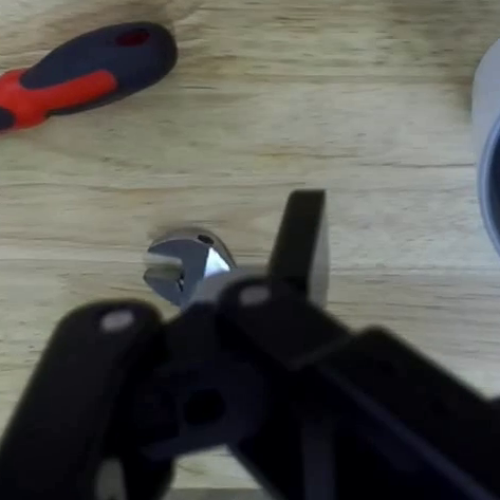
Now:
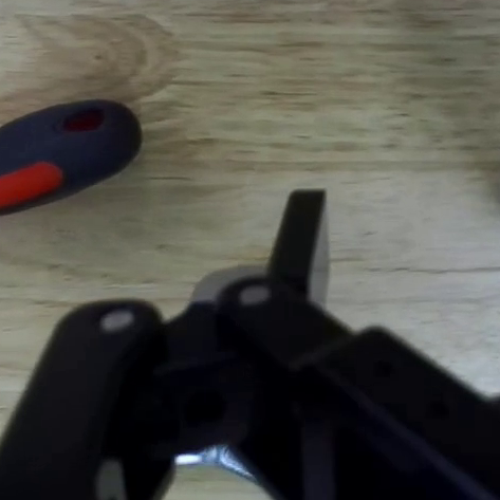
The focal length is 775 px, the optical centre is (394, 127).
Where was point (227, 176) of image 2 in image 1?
[246, 86]
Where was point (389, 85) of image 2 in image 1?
[378, 12]
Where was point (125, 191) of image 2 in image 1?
[163, 98]
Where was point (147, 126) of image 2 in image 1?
[181, 44]
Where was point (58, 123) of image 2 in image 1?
[112, 39]
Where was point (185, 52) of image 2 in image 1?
out of view
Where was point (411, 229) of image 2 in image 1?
[396, 132]
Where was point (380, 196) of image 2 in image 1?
[370, 104]
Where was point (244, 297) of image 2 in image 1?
on the gripper
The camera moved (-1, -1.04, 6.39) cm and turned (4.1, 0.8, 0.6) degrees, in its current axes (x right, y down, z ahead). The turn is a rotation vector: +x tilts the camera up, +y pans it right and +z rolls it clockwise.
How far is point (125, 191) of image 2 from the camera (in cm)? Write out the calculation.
Same point in image 1: (163, 98)
Lens distortion: small
With the camera's turn undone = (163, 98) rotated by (-4.1, -0.8, -0.6) degrees = (151, 156)
Parallax in y = 156 − 191 = -35 px
Pixels from centre = 156 − 127 = 29 px
Depth = (focal length × move down − pixels from centre × move ahead) / parallax = (775 × (-1.04) − 29 × 6.39) / (-35) = (-806 − 185.31) / (-35) = -991.31 / (-35) = 28.3 cm
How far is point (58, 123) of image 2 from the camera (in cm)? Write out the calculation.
Same point in image 1: (112, 39)
Lens distortion: small
With the camera's turn undone = (112, 39) rotated by (-4.1, -0.8, -0.6) degrees = (101, 98)
Parallax in x = 101 − 58 = 43 px
Pixels from centre = 101 − 394 = -293 px
Depth = (focal length × move right − pixels from centre × move ahead) / parallax = (775 × (-1) − (-293) × 6.39) / 43 = (-775 − (-1872.27)) / 43 = 1097.27 / 43 = 25.5 cm
